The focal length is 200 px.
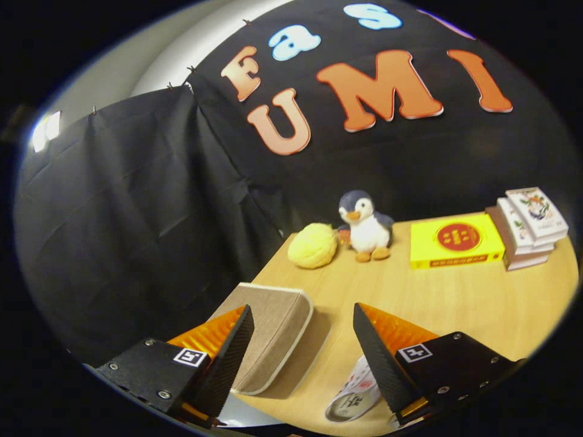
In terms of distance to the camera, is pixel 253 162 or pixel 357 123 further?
pixel 253 162

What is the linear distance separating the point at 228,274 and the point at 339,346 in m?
0.85

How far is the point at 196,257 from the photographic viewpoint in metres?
0.94

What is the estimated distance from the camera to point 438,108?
1.351 feet

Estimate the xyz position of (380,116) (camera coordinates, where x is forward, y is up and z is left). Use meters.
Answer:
(0.555, 0.411, -0.299)

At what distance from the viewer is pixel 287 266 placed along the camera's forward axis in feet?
2.48

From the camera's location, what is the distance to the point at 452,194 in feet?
1.82

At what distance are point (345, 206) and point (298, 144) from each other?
0.44 m

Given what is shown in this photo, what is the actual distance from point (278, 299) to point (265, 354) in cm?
12.9

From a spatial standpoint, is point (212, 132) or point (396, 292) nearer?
point (396, 292)

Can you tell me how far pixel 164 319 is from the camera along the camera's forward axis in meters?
0.74

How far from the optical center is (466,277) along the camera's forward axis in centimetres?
32.1

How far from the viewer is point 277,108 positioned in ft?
2.46

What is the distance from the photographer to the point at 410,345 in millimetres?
69

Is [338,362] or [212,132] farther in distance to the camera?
[212,132]

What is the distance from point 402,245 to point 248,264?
88.6cm

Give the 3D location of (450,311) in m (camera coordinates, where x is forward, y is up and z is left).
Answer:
(0.277, -0.223, -0.336)

